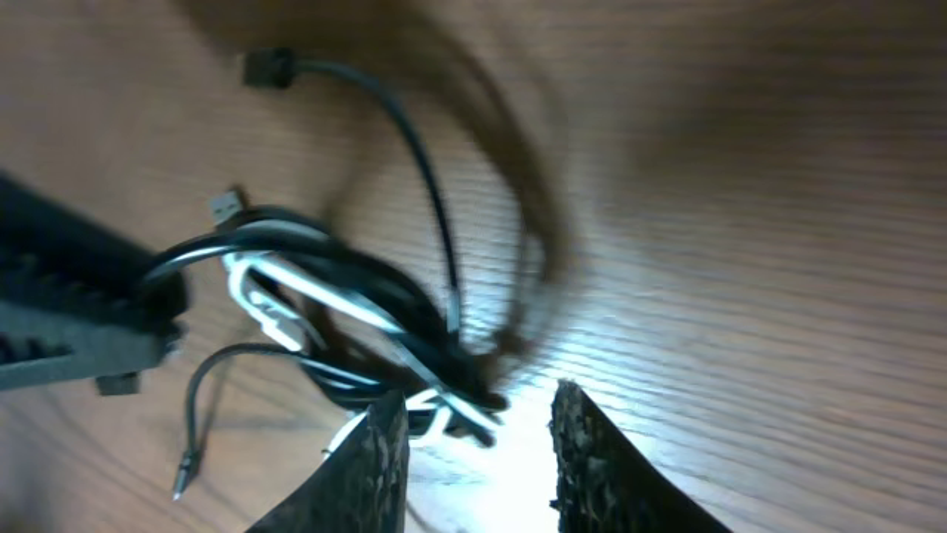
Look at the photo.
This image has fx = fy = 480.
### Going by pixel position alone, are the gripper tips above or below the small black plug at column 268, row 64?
below

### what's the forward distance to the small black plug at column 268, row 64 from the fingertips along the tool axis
0.141 meters

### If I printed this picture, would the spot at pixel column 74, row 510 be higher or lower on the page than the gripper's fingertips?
lower

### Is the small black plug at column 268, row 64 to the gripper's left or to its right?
left

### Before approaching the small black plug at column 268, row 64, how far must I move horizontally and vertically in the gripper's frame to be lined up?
left: 0.083 meters, up: 0.065 meters

